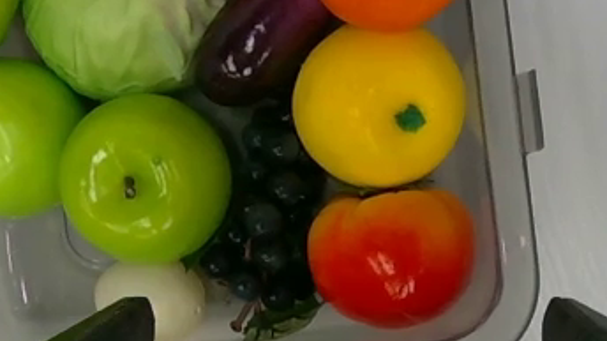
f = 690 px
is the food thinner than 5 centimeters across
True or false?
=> false
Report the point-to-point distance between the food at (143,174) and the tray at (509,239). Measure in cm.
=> About 16.1 centimeters.
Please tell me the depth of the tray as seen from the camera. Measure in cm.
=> Estimated at 29.0 centimeters.
